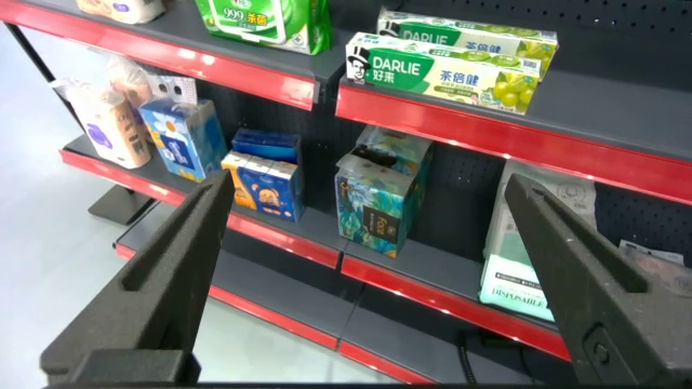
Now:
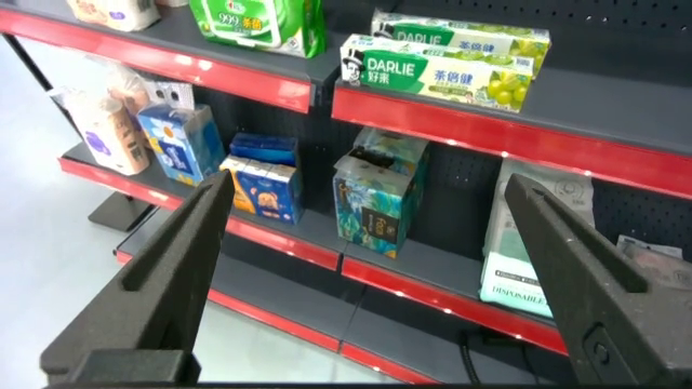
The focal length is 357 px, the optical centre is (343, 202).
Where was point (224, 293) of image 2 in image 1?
[222, 288]
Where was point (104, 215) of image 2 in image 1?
[104, 208]
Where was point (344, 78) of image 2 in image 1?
[349, 76]
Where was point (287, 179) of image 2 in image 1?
[288, 176]
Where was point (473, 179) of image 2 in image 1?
[474, 181]
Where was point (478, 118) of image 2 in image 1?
[482, 119]
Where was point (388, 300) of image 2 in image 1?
[387, 300]
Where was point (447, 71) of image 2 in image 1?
[452, 72]
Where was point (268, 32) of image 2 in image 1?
[273, 28]
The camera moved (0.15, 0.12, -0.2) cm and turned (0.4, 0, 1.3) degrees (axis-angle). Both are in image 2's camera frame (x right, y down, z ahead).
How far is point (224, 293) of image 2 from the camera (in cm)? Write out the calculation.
In image 1: (222, 288)
Lens distortion: small
With the camera's turn undone = (222, 288) rotated by (-0.4, 0, -1.3) degrees = (224, 293)
Shift in x = 224 - 224 = 0 px, too small to triangulate
Estimated depth ≈ 93.9 cm
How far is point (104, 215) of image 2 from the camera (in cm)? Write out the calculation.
In image 1: (104, 208)
Lens distortion: small
With the camera's turn undone = (104, 208) rotated by (-0.4, 0, -1.3) degrees = (104, 216)
Shift in y = 216 - 215 = 1 px, too small to triangulate
Estimated depth ≈ 122.3 cm
